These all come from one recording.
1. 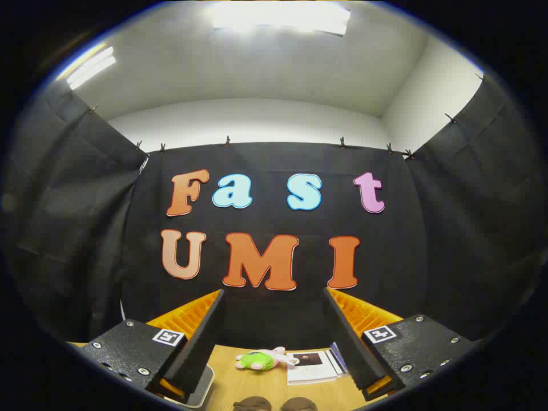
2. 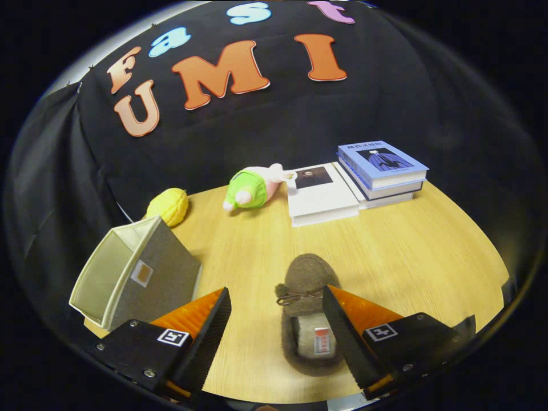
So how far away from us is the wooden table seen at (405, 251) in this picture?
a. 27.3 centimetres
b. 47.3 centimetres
a
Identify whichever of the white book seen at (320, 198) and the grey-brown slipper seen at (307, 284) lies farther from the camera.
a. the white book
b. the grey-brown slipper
a
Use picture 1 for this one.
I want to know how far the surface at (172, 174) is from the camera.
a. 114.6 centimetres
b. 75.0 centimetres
a
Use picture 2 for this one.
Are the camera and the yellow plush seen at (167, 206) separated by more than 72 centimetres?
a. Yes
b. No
b
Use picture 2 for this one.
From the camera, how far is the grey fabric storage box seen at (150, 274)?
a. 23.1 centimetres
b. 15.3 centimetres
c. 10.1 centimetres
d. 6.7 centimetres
a
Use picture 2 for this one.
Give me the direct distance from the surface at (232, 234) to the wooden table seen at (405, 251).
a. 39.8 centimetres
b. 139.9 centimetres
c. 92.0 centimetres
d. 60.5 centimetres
a
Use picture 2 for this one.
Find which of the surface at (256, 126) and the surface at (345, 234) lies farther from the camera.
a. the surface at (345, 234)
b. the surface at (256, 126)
b
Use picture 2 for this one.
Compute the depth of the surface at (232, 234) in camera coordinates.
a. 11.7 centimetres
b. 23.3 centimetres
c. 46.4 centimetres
c
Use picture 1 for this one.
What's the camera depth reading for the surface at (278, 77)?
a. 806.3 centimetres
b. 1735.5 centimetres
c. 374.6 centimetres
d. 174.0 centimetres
d
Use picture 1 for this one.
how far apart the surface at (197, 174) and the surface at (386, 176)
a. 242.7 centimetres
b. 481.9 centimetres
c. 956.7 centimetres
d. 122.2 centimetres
d
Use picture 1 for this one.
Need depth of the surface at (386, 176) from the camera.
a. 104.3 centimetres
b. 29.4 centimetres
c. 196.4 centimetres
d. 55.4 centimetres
a
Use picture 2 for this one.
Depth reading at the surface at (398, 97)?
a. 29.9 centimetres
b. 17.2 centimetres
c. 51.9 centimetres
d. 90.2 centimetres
c
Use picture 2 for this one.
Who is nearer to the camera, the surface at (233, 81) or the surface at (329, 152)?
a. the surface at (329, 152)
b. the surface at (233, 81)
b
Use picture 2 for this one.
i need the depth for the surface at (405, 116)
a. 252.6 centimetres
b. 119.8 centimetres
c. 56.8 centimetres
c
